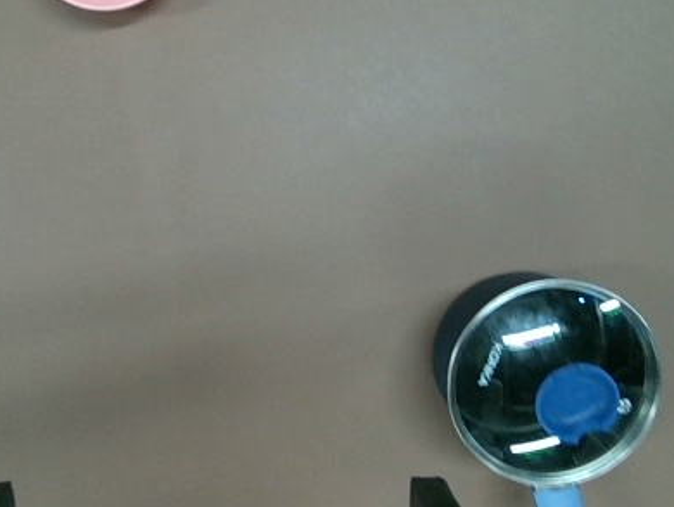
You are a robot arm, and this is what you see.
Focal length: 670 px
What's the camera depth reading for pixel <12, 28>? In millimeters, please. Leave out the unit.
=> 577
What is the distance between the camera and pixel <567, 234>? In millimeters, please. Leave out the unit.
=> 636
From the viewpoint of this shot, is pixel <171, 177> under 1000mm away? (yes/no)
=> Yes
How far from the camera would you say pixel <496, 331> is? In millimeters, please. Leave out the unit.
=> 546
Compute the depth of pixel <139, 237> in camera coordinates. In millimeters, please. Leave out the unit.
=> 609
